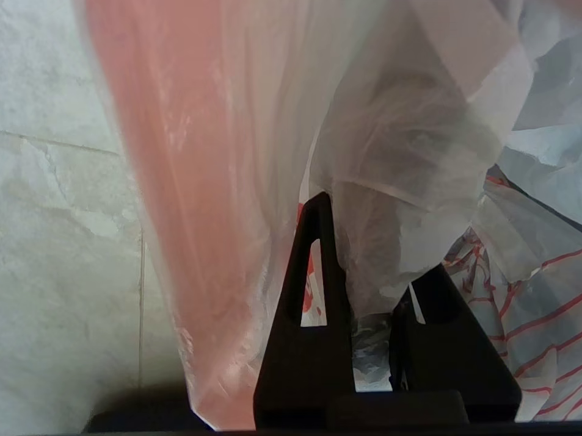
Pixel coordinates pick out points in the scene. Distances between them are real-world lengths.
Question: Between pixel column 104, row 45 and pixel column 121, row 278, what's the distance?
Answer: 266 millimetres

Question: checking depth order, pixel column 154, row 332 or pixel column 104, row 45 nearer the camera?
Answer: Pixel column 104, row 45

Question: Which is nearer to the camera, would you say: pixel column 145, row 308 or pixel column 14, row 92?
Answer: Pixel column 14, row 92

